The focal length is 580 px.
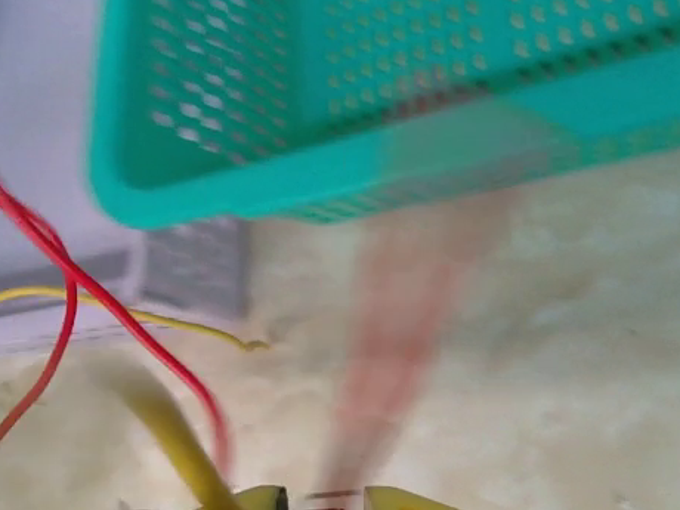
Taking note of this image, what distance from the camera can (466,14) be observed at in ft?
0.910

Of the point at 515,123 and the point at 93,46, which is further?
the point at 93,46

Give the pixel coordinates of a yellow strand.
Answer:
(182, 451)

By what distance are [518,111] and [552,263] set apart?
0.344ft

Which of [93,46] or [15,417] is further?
[93,46]

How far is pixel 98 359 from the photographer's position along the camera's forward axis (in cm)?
31.0

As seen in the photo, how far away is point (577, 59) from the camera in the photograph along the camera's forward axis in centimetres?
24.7

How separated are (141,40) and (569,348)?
196 millimetres

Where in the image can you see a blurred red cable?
(392,333)

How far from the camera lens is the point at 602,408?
20.5 centimetres

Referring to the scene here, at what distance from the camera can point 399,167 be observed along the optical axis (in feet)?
0.487

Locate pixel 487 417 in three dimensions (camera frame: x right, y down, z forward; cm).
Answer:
(5.6, 6.2, 22.0)

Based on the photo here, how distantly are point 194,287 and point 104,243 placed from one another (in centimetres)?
12.4

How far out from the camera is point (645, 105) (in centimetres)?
12.9

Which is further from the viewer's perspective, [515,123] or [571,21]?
[571,21]

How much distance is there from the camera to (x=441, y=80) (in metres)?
0.271

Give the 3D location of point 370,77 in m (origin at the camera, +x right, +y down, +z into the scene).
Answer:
(0.015, -0.086, 0.289)

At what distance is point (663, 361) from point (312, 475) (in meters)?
0.141

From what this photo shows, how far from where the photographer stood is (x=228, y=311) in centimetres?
26.4
